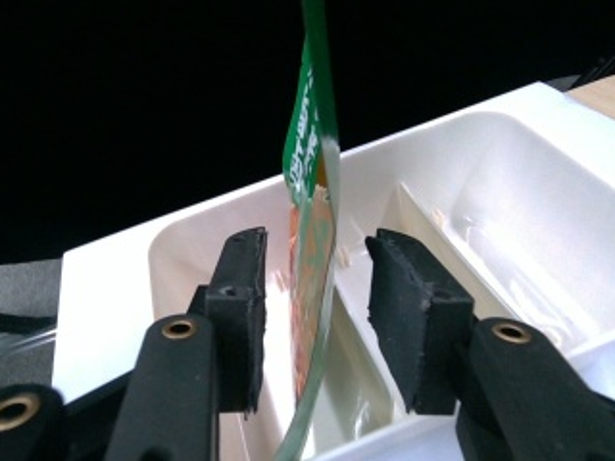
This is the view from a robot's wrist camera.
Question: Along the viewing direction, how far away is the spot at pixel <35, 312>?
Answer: ~1233 millimeters.

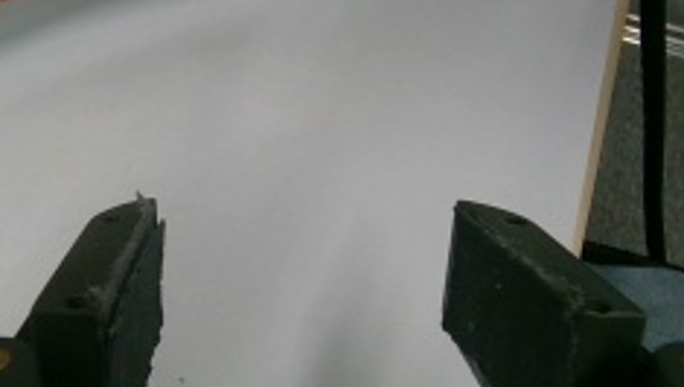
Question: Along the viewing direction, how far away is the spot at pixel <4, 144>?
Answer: ~186 millimeters.

